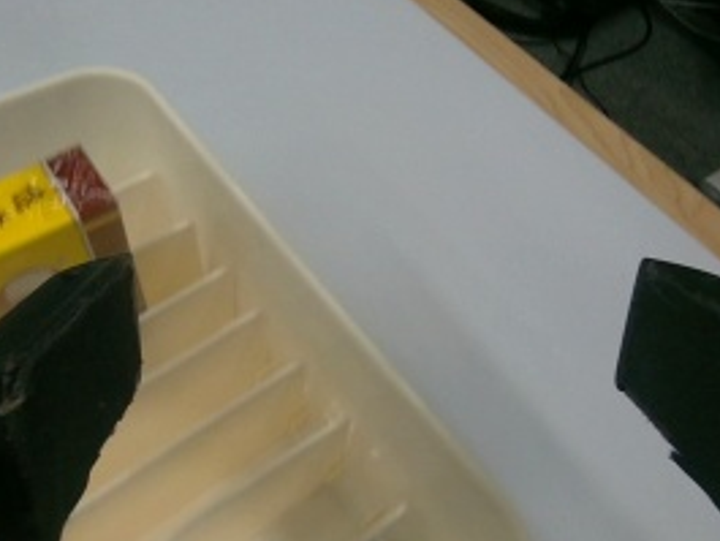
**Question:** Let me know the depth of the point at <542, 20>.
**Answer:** 163.3 centimeters

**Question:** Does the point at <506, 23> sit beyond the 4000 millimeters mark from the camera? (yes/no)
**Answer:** no

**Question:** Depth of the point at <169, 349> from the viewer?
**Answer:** 20.9 centimeters

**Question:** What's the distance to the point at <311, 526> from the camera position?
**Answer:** 22.9 centimeters

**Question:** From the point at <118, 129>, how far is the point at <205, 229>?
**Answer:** 5.9 centimeters

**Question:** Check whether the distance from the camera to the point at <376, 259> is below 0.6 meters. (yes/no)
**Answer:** yes

